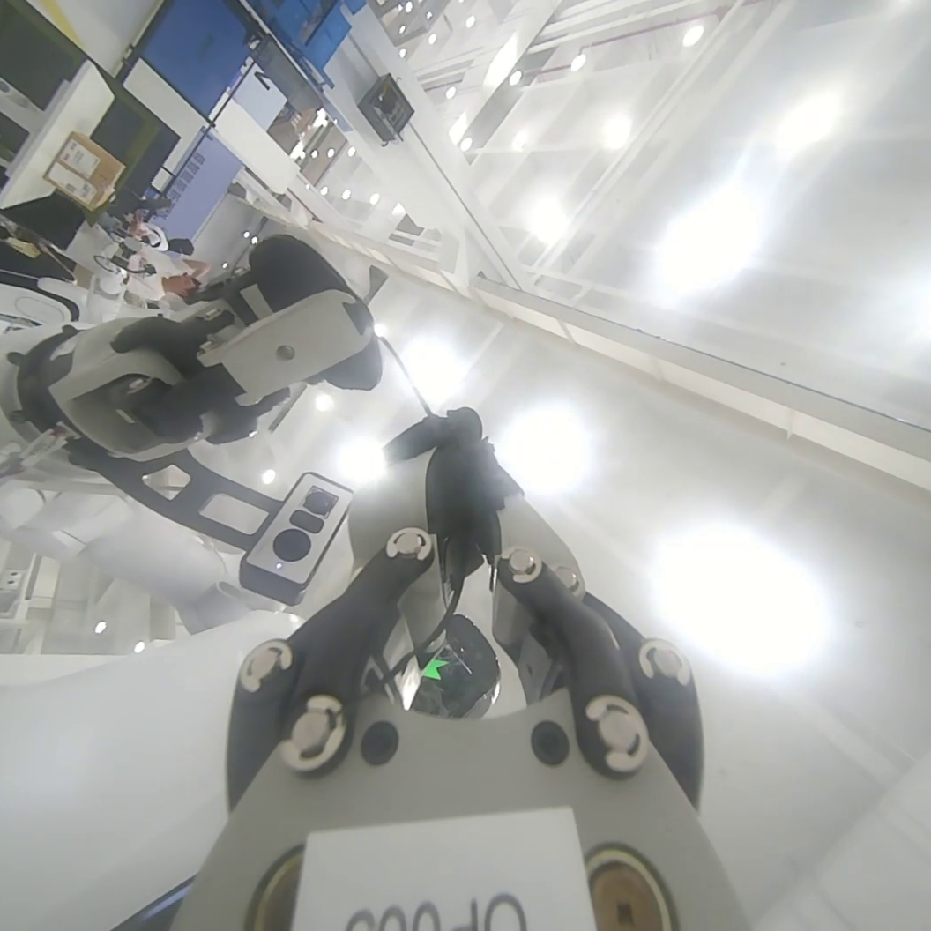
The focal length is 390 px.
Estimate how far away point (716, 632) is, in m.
2.787
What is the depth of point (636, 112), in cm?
413.2
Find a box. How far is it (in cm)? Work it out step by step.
Position in the image: (85, 173)
Edge pixels: (69, 197), (101, 148)
Apparent size = sqrt((101 - 69)^2 + (197 - 148)^2) = 59 px
Real size ≈ 24.2 cm
Distance = focal length * real size / apparent size = 390 * 24.2 / 59 = 160.0 cm
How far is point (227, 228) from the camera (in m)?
5.405
